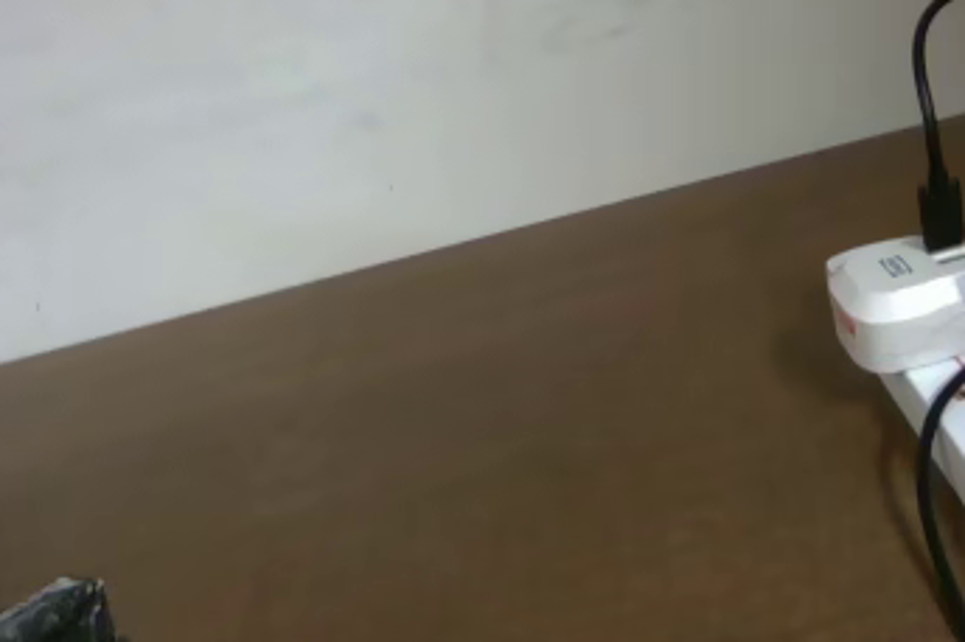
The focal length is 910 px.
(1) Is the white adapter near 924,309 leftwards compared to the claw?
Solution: nope
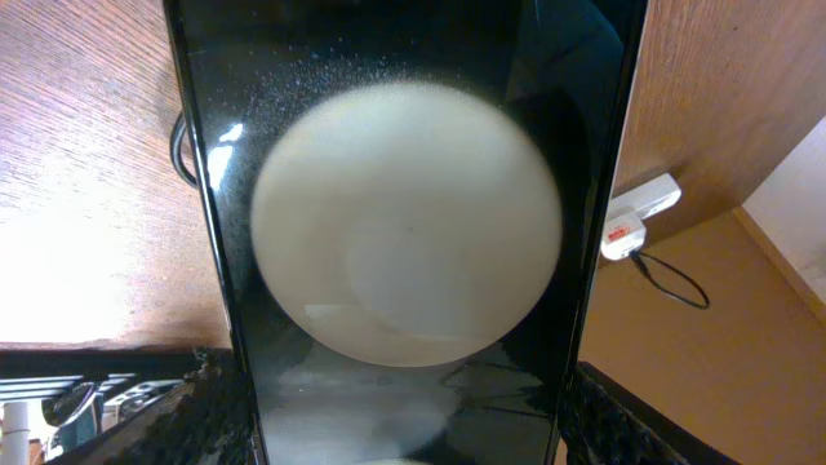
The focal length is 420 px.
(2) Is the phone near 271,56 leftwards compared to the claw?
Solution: yep
